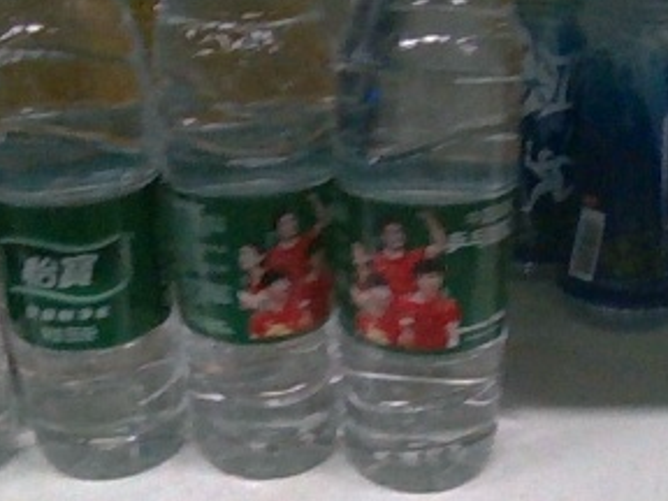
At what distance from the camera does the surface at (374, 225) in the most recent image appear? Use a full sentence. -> The z-distance from the camera to the surface at (374, 225) in the most recent image is 0.307 m.
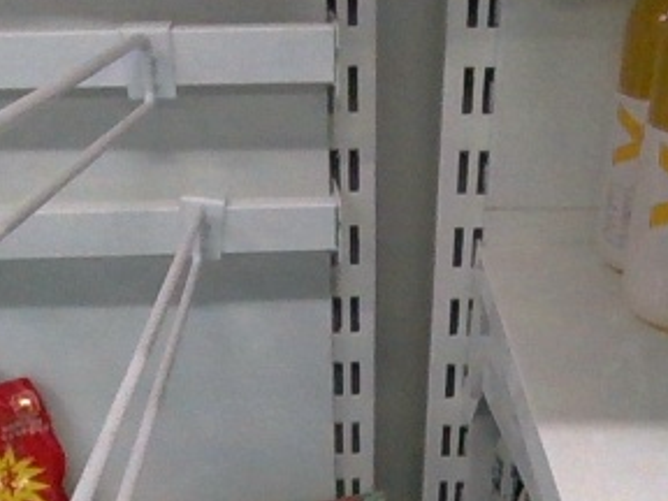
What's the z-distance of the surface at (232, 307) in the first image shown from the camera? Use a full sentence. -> The distance from the camera to the surface at (232, 307) in the first image shown is 0.325 m.
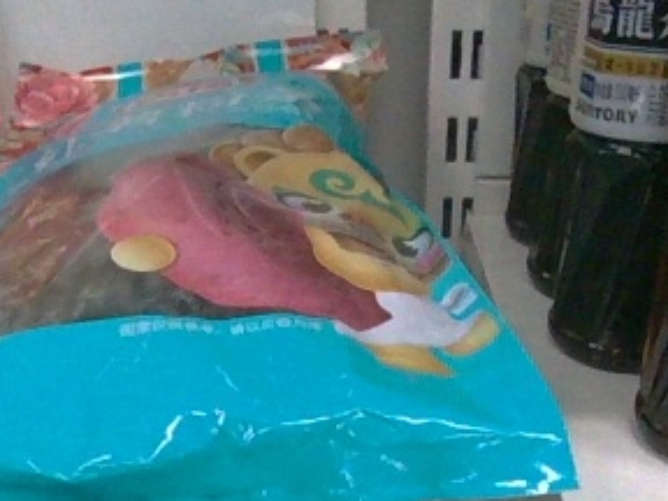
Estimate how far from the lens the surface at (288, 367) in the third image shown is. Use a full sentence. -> The camera is separated from the surface at (288, 367) in the third image shown by 0.230 m.
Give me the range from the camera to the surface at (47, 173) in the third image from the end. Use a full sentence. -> The distance from the camera to the surface at (47, 173) in the third image from the end is 0.311 m.
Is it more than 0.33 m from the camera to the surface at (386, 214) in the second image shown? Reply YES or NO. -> YES.
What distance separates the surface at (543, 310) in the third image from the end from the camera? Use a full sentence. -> The z-distance from the camera to the surface at (543, 310) in the third image from the end is 0.493 m.
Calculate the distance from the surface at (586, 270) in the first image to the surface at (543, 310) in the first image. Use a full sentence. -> The distance from the surface at (586, 270) in the first image to the surface at (543, 310) in the first image is 0.034 m.
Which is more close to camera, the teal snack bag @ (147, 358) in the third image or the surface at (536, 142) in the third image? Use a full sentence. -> Looking at the teal snack bag @ (147, 358) in the third image and the surface at (536, 142) in the third image, what sits nearer the lens is the teal snack bag @ (147, 358) in the third image.
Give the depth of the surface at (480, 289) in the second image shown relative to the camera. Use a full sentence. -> Along the camera's viewing axis, the surface at (480, 289) in the second image shown is 0.550 m out.
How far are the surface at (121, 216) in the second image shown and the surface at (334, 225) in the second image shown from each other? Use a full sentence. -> The surface at (334, 225) in the second image shown lies at a distance from the surface at (121, 216) in the second image shown of about 0.121 m.
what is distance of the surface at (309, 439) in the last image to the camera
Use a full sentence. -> The surface at (309, 439) in the last image appears at a camera distance of 0.213 m.
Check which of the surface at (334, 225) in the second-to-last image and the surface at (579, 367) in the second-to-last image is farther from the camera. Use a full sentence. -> In terms of distance to the camera, between the surface at (334, 225) in the second-to-last image and the surface at (579, 367) in the second-to-last image the larger belongs to the surface at (334, 225) in the second-to-last image.
